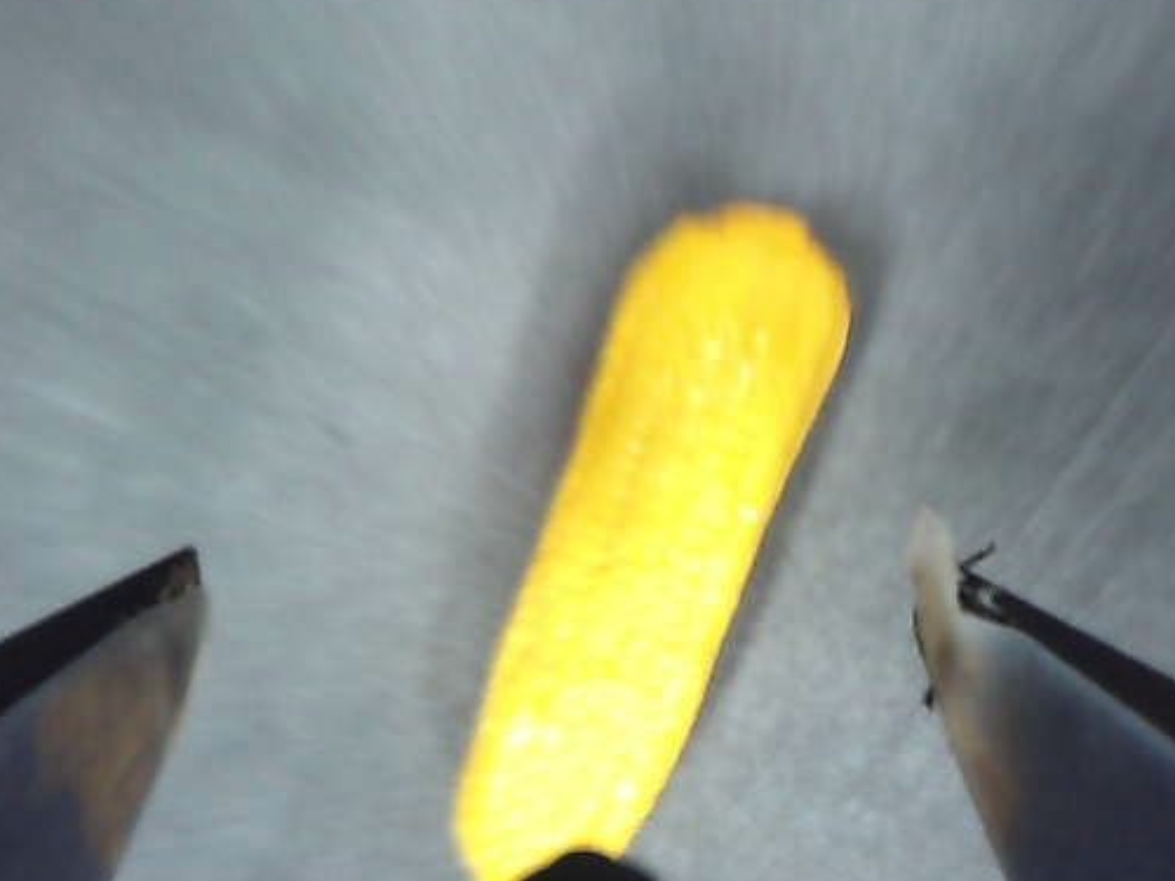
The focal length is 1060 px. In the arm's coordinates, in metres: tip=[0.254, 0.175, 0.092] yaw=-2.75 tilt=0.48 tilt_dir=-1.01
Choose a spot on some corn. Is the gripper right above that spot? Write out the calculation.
Corn: at (666, 532)
Spot straight below the gripper: (594, 548)
Error right in the image ≈ 0.013 m
Error up in the image ≈ 0.003 m
Image right, in the arm's axes = (cos(yaw), sin(yaw)) = (cos(-2.75), sin(-2.75)) = (-0.924, -0.382)
Image up, in the arm's axes = (-sin(yaw), cos(yaw)) = (0.382, -0.924)
Move = error right × image right + error up × image up = 0.013 × (-0.924, -0.382) + 0.003 × (0.382, -0.924) = (-0.011, -0.008) m
Goal = tip + move = (0.254, 0.175) + (-0.011, -0.008) = (0.243, 0.167) m
Distance to move = √((-0.011)² + (-0.008)²) = 0.014 m
Lined up (within 0.02 m)? 0.014 < 0.02, so yes
